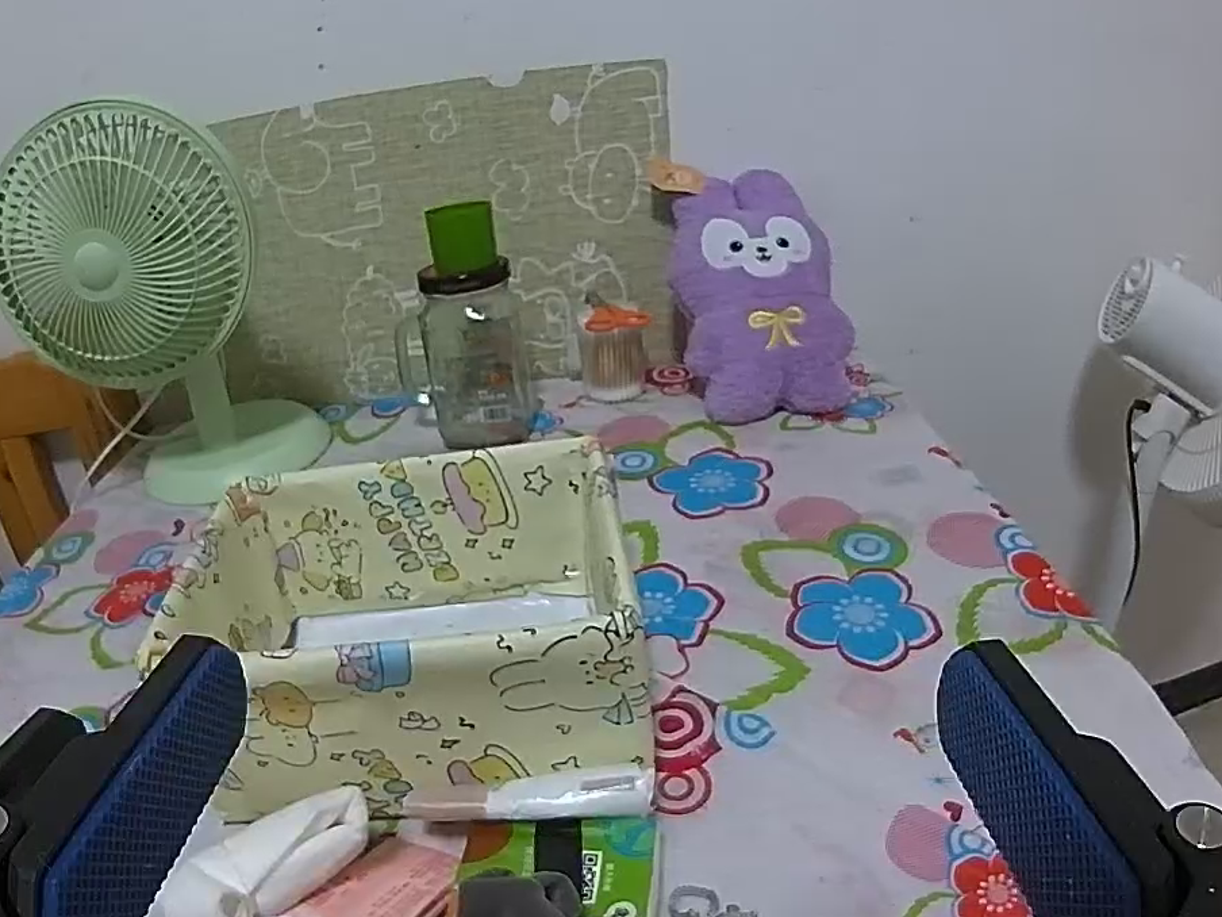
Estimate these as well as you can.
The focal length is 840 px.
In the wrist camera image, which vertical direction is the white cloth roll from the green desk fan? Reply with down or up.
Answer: down
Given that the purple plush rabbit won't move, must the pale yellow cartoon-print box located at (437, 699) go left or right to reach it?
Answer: right
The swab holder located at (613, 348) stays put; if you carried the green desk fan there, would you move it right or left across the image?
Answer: right
